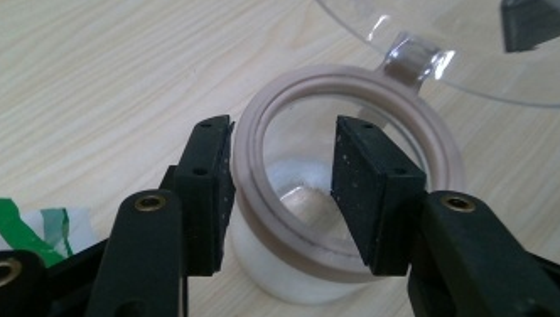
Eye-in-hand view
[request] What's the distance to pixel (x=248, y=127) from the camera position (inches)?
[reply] 4.6 in
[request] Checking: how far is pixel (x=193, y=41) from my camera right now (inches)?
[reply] 10.3 in
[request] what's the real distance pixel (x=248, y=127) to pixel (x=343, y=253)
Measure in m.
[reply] 0.048 m
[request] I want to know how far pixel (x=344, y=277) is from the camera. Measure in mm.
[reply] 113 mm
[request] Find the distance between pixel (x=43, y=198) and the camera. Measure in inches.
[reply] 7.8 in
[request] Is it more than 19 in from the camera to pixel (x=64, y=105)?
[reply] nope
